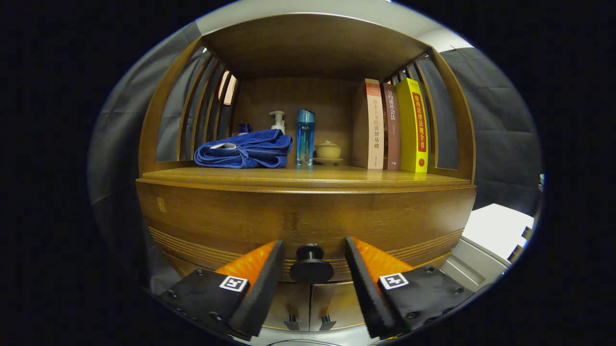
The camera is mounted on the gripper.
(1) Can you tell me which is farther away, the bench at <308, 178> or the folded blue towel at <243, 150>?
Solution: The folded blue towel.
(2) Could you estimate how far the soap pump bottle at <277, 121> is from the camera?
Solution: 45.1 centimetres.
(3) what depth is the spot at <219, 138> at
Solution: 40.8 centimetres.
(4) Which of the wooden cabinet at <308, 211> and the black drawer knob at <311, 266> is at the front, depth-wise?
Solution: The black drawer knob.
(5) please estimate depth for the spot at <188, 225>
Solution: 13.7 centimetres.
(6) Estimate depth: the spot at <190, 106>.
Solution: 23.2 centimetres.
